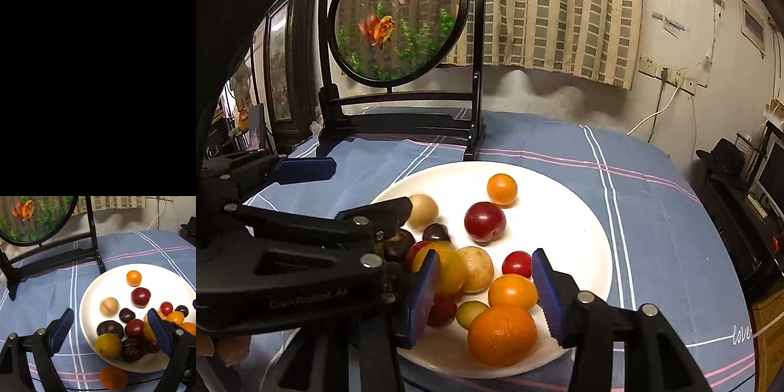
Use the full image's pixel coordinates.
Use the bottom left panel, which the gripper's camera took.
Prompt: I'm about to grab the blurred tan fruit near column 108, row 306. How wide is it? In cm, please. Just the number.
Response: 3.7

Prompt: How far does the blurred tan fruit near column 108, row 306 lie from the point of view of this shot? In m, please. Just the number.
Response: 0.202

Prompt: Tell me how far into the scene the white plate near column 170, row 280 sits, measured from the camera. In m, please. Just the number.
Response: 0.258

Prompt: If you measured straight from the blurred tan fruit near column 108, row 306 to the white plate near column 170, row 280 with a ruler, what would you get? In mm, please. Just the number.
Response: 174

